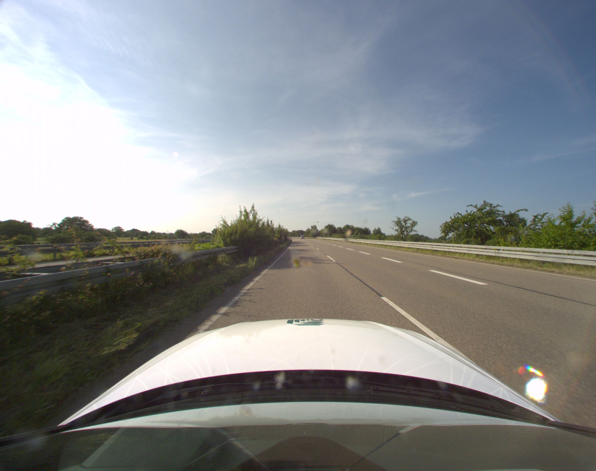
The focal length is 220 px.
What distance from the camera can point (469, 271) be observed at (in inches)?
378

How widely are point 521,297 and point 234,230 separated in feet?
37.9

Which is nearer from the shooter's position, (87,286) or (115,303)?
(87,286)

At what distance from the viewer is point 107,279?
3837 mm

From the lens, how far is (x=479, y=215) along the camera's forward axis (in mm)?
29327

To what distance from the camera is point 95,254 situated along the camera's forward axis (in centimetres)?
457

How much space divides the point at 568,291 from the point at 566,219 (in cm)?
987

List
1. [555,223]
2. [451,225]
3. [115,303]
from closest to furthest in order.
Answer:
[115,303] < [555,223] < [451,225]

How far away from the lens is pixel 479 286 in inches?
264

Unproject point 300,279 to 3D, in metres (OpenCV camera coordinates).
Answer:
(-0.05, 1.62, 8.07)

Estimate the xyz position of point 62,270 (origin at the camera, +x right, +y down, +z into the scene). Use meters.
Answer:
(-4.21, 0.64, 3.92)

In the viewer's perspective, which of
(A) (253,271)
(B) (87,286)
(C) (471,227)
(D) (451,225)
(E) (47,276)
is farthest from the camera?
(D) (451,225)

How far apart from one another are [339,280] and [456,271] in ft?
18.4

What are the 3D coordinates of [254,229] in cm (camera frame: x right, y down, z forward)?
(-297, -29, 1400)

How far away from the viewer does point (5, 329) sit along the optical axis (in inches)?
103

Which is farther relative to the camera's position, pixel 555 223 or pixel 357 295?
pixel 555 223

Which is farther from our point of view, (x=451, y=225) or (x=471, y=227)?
(x=451, y=225)

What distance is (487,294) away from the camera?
5.81m

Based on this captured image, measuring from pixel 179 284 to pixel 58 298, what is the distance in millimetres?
2884

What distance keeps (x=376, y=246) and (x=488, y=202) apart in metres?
15.2

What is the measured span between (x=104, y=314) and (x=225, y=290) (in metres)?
3.07

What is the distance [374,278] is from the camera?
8001 mm

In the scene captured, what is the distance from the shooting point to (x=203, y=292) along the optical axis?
545 cm
